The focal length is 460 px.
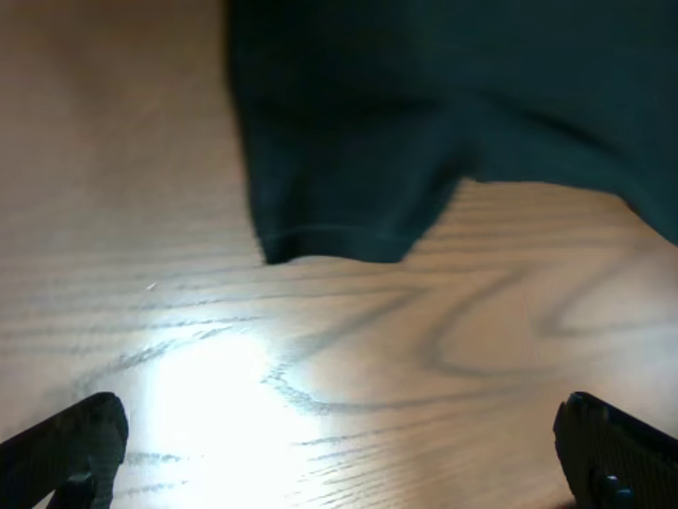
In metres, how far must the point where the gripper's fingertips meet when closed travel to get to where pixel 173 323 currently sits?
0.156

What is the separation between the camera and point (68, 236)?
204mm

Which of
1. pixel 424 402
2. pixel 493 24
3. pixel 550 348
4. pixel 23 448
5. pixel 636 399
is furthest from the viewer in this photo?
pixel 636 399

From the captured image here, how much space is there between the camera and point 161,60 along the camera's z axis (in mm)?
204

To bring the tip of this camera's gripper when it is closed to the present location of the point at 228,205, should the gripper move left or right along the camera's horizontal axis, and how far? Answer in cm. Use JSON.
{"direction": "left", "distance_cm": 5.4}

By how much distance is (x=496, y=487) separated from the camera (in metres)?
0.328

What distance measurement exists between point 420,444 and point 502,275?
0.400 feet

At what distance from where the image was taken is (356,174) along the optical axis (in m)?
0.241

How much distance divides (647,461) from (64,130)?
8.85 inches

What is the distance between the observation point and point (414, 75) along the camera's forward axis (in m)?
0.242

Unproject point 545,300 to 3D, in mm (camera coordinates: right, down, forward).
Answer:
(142, 31, 312)

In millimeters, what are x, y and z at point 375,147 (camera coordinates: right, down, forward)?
(19, -56, 241)

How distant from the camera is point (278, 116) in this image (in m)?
0.225

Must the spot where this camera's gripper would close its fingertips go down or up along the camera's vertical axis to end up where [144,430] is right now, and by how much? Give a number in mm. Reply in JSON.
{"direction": "down", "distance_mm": 55}

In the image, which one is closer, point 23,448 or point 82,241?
point 23,448

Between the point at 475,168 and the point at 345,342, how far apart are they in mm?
126

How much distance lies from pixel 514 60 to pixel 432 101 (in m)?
0.060

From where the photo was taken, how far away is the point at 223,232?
0.748ft

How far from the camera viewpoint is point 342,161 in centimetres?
23.8

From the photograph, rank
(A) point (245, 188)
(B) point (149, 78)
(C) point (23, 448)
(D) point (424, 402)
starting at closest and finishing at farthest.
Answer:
(C) point (23, 448)
(B) point (149, 78)
(A) point (245, 188)
(D) point (424, 402)

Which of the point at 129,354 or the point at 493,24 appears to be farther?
the point at 493,24

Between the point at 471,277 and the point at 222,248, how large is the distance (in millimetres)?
153

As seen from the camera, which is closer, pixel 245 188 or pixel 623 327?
pixel 245 188

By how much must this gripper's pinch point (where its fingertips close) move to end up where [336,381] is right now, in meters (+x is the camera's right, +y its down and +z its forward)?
(-0.001, 0.039, 0.170)

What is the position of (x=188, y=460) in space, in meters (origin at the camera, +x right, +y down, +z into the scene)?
(-0.080, 0.109, 0.243)

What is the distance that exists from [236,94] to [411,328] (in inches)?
6.44

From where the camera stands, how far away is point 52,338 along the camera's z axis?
210mm
